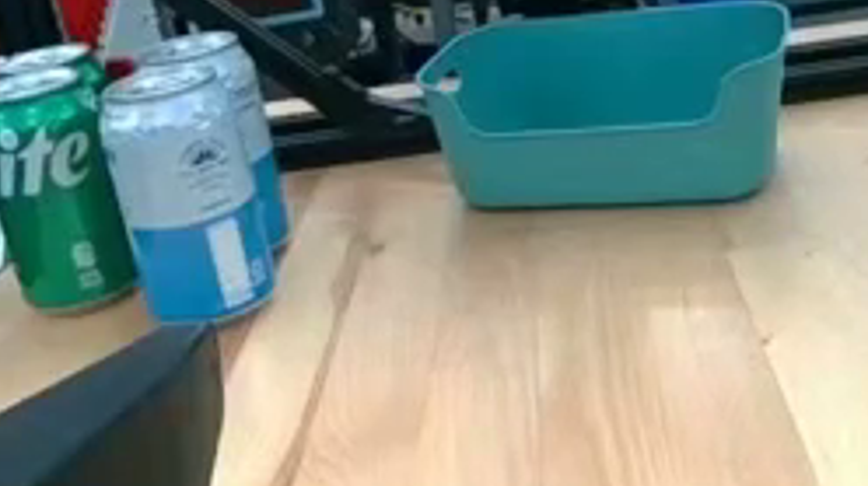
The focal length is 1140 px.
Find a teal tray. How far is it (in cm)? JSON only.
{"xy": [635, 71], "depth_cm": 71.0}
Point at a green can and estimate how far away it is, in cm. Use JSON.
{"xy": [36, 131], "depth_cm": 56.2}
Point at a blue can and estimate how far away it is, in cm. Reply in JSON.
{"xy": [208, 50], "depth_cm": 58.3}
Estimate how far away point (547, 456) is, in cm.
41.8
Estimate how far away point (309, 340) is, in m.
0.533
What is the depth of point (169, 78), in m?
0.539
